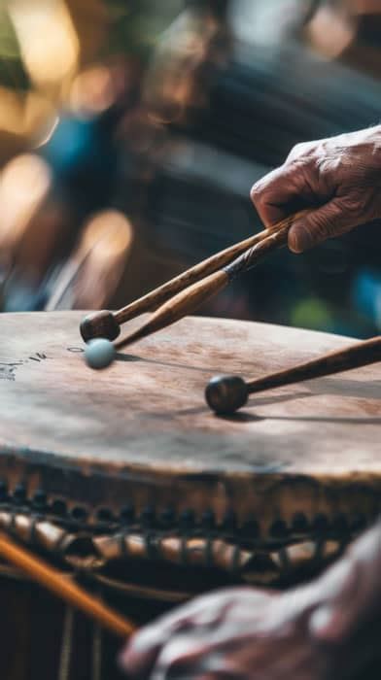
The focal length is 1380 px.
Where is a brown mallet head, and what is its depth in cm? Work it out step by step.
Location: (226, 393)
Edges: (206, 400), (247, 387)
Size in pixels = sqrt((247 - 206)^2 + (400 - 387)^2) = 43 px
Physical size: about 3.7 cm
Depth = focal length * physical size / size in pixels = 1380 * 3.7 / 43 = 118.7 cm
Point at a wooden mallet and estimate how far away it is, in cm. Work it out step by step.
Location: (171, 287)
Edges: (82, 335), (305, 211)
Size in pixels = sqrt((305 - 82)^2 + (335 - 211)^2) = 255 px
Physical size: about 26.9 cm
Depth = focal length * physical size / size in pixels = 1380 * 26.9 / 255 = 145.6 cm
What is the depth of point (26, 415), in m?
1.160
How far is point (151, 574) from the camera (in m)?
1.109
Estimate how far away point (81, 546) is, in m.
1.108
